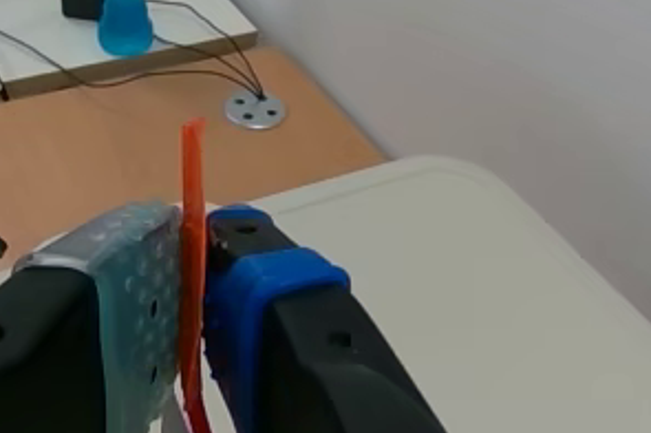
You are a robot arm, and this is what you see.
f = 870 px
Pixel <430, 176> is 0 inches above the table.
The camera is 16 inches above the table.
